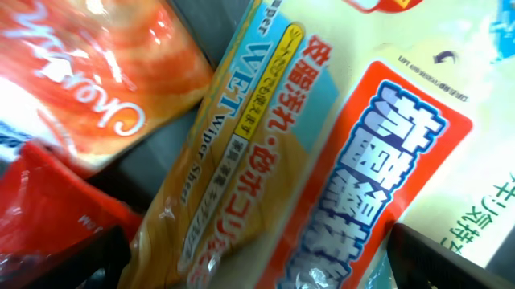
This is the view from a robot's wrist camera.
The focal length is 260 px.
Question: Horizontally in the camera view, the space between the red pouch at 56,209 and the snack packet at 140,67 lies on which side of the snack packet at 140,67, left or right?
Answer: left

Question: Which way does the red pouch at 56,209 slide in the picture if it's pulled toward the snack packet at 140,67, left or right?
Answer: right

